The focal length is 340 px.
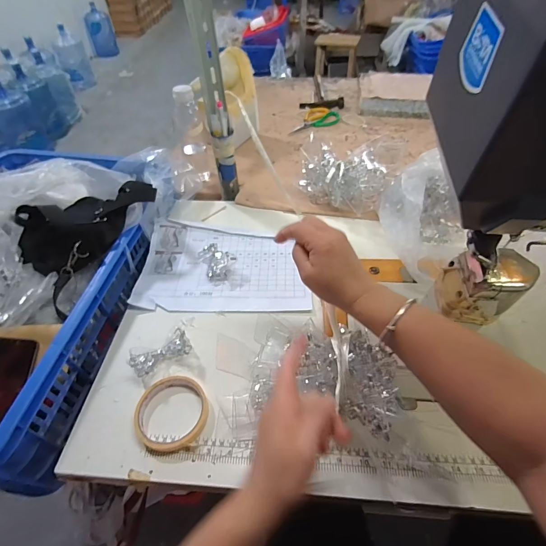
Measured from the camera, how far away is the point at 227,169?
2.259ft

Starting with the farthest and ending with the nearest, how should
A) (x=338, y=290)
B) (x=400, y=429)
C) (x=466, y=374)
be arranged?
(x=400, y=429) → (x=338, y=290) → (x=466, y=374)

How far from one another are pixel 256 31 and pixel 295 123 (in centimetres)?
177.5

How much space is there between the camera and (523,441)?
24.6cm

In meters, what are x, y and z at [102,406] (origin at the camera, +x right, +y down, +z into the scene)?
(-0.220, 0.172, 0.437)

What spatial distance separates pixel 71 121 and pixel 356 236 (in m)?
2.470

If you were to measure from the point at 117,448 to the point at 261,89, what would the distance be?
1093 mm

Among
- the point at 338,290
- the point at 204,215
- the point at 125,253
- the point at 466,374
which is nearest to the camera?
the point at 466,374

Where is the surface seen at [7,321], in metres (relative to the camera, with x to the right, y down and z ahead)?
(-0.378, 0.070, 0.482)

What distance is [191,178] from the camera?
701 mm

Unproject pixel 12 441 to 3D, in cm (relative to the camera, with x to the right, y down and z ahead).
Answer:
(-29.5, 19.1, 38.3)

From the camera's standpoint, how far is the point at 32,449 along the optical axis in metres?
0.420

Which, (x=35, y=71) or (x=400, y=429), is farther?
(x=35, y=71)

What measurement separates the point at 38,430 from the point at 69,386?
62mm

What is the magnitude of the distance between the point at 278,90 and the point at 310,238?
0.962 metres

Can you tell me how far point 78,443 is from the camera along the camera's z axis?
0.410 meters

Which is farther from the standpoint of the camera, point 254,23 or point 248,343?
point 254,23

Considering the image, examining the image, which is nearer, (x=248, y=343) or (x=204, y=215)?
(x=248, y=343)

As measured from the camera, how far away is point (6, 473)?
1.274ft

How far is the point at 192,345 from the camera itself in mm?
498

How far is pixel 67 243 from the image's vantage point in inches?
21.42

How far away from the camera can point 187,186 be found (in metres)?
0.685

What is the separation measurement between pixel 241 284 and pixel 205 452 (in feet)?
0.853
